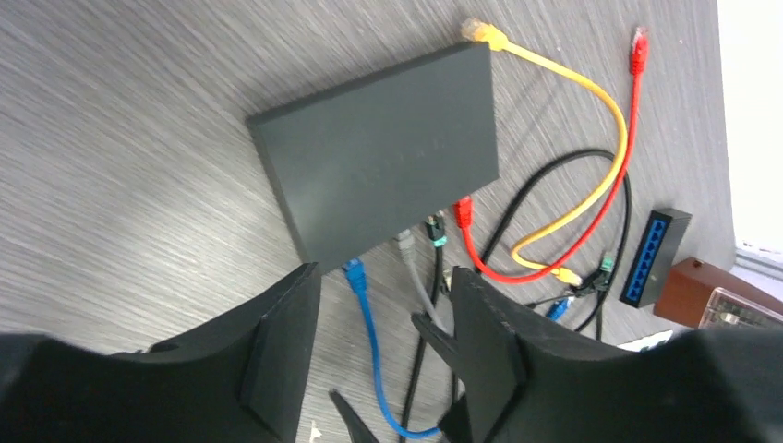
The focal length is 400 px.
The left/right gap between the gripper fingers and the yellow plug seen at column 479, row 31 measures 6.4 cm right.
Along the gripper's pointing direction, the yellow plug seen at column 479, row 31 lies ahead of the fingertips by 19.1 cm.
